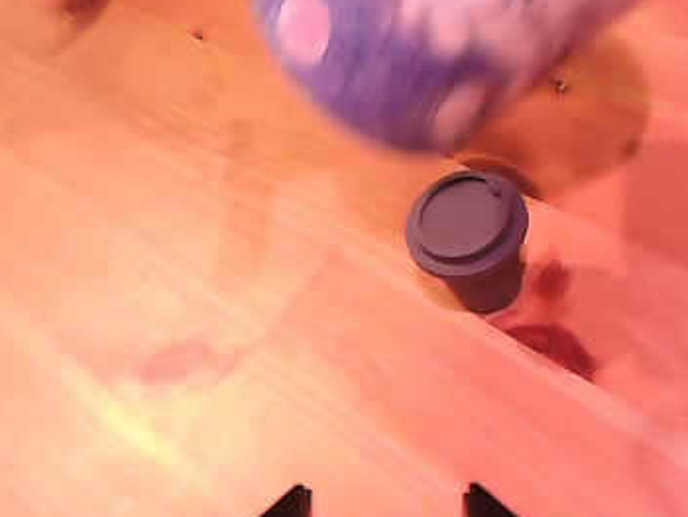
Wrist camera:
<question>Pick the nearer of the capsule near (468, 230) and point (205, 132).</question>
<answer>capsule near (468, 230)</answer>
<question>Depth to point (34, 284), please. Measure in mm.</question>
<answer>367</answer>
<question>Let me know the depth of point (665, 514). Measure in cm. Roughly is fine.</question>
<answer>24</answer>
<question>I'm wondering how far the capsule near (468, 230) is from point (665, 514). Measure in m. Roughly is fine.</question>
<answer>0.09</answer>
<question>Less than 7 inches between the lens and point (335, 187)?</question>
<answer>No.</answer>
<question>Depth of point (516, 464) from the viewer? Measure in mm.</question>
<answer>260</answer>
